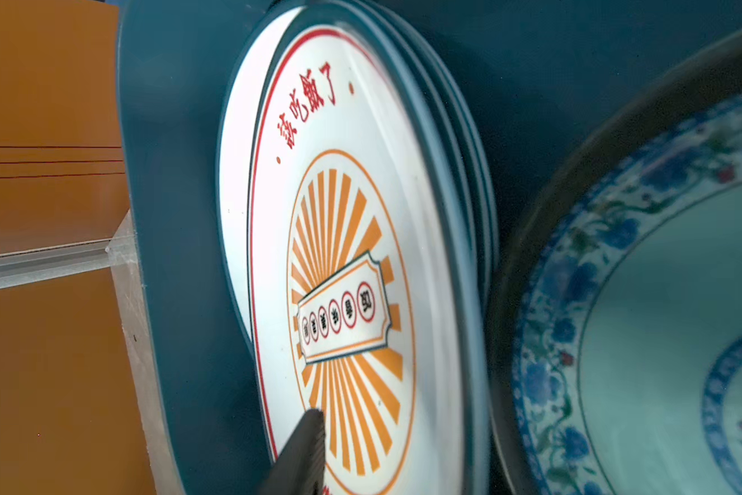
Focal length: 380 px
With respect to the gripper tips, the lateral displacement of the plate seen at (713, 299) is 75 millimetres right.
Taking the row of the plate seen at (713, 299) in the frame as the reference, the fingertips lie below it.
